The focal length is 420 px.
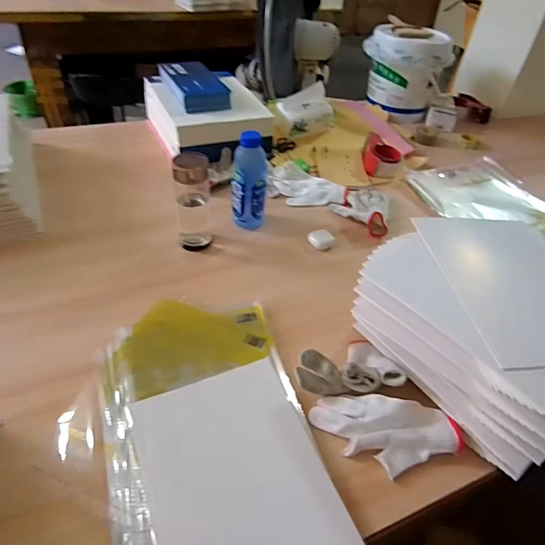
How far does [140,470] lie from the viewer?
520mm

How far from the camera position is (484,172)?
3.603 ft

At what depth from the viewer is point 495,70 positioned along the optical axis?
141.4cm

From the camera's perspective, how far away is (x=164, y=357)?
63.6cm

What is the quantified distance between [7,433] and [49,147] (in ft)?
2.570

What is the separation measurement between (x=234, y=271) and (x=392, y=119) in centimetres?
85.1

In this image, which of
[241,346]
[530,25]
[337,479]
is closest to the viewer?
[337,479]

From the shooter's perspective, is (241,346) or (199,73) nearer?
(241,346)

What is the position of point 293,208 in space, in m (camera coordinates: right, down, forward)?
(0.048, -0.148, 0.947)

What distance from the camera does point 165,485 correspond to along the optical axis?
503mm

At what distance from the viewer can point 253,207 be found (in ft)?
2.817

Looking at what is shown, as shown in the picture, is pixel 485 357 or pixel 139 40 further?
pixel 139 40

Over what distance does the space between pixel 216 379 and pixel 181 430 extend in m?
0.085

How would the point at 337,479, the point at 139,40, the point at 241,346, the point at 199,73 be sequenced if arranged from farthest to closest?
the point at 139,40, the point at 199,73, the point at 241,346, the point at 337,479

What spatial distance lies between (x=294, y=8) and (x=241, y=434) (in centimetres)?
135.6

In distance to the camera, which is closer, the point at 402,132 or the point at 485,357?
the point at 485,357

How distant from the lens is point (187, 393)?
57.9 centimetres

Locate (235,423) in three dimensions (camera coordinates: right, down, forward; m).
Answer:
(-0.048, 0.197, 0.561)

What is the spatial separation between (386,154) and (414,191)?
134mm

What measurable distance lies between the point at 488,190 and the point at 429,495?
32.84 inches

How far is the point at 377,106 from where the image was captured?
4.418 ft

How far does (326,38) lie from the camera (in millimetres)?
1350

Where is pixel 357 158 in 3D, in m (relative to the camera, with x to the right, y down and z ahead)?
(0.231, -0.309, 1.108)
